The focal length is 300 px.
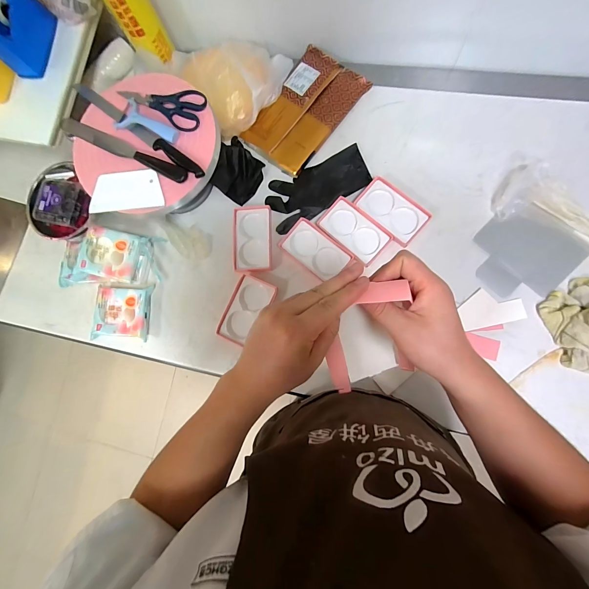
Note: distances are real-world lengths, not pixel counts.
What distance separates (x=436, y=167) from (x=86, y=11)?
0.783m

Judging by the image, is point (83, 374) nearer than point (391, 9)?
No

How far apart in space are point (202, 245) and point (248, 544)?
574mm

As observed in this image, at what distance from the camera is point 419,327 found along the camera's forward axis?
274 millimetres

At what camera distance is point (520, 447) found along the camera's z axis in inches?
10.95

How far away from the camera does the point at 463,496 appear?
9.84 inches

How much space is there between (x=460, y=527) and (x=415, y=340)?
0.461ft

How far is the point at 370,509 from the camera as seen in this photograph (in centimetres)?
23.9

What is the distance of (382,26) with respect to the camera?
0.712 m

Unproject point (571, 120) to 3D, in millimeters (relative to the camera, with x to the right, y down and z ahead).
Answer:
(566, -355, 611)

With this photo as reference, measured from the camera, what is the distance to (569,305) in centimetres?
56.8

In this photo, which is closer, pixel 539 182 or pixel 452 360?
pixel 452 360

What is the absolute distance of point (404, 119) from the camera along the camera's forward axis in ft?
2.160

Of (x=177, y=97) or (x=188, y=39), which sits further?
(x=188, y=39)

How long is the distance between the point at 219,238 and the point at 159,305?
8.07 inches

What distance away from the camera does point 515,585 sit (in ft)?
0.598

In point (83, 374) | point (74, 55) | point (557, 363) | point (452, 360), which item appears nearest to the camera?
point (452, 360)

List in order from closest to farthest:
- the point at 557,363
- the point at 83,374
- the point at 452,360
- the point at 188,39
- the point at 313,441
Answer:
the point at 452,360 → the point at 313,441 → the point at 557,363 → the point at 188,39 → the point at 83,374

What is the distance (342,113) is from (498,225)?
0.414 m

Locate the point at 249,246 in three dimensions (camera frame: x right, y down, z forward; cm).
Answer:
(-10.0, -10.6, 66.2)

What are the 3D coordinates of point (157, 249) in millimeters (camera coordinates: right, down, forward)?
(-322, -106, 703)

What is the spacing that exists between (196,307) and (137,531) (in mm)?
438

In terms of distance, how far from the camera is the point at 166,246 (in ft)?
2.291
